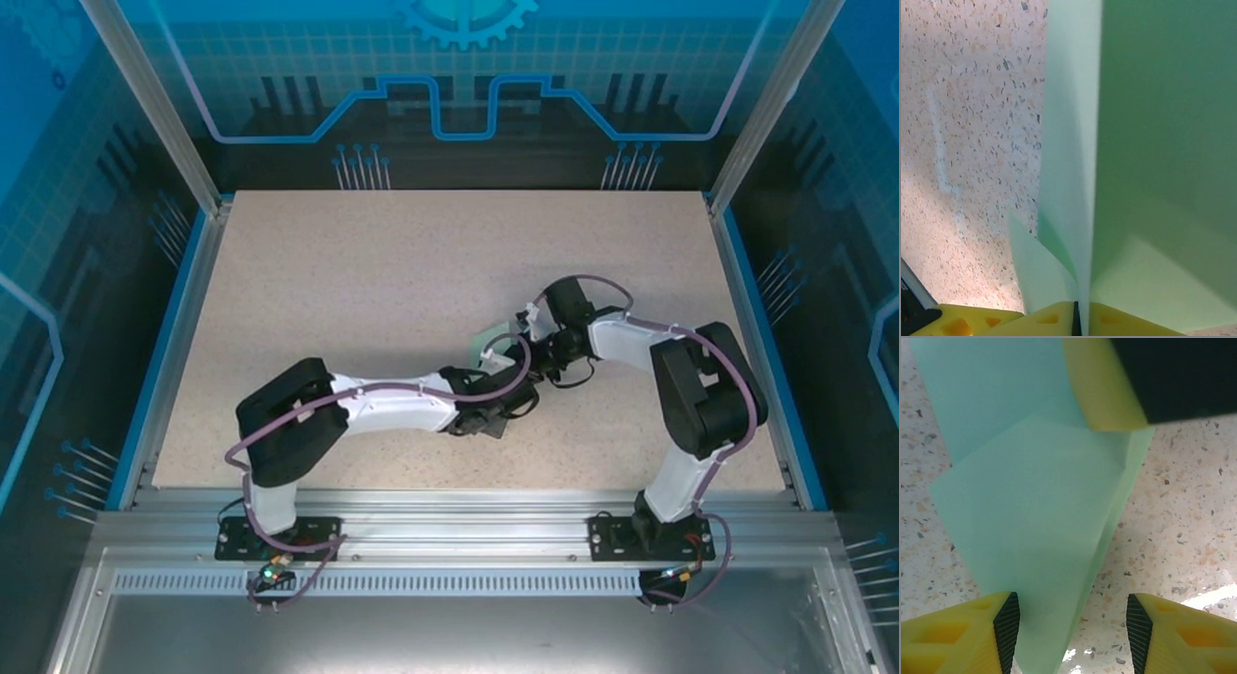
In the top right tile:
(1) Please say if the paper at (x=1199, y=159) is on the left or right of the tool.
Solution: Right.
